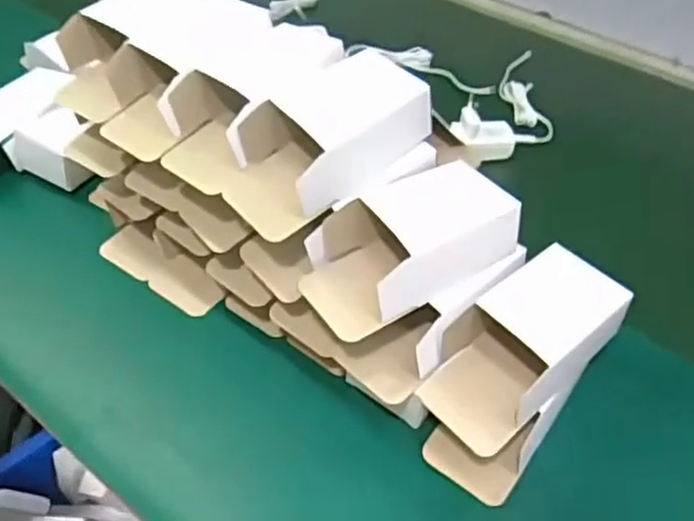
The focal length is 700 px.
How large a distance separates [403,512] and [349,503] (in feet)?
0.116

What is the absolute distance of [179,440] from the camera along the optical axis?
0.479 metres

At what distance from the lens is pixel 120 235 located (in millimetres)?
630

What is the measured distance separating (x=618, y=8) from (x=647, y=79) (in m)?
0.405

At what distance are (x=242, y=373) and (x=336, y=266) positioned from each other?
0.115 meters

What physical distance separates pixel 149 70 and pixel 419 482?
1.196 feet

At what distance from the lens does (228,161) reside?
500mm

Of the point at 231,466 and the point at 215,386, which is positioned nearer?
the point at 231,466

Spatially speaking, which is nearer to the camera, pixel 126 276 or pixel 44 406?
pixel 44 406

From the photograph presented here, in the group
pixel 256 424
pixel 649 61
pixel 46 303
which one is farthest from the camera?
pixel 649 61

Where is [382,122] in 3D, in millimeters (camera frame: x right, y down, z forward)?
(24, -93, 477)

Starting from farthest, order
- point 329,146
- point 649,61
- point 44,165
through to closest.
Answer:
point 649,61
point 44,165
point 329,146

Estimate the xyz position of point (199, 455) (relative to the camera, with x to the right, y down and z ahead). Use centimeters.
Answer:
(-9.9, 13.1, 47.3)

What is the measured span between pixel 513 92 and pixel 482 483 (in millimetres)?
482

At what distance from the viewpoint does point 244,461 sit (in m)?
0.473

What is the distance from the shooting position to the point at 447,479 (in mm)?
469

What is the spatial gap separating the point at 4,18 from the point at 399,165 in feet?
3.472

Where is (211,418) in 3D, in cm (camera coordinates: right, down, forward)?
(-9.5, 11.1, 49.5)

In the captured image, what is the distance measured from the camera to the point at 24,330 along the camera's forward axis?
54.9 cm

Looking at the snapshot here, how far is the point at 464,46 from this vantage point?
905mm

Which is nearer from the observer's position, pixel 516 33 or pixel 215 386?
pixel 215 386

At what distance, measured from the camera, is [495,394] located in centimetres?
46.1

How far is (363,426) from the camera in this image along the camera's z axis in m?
0.494
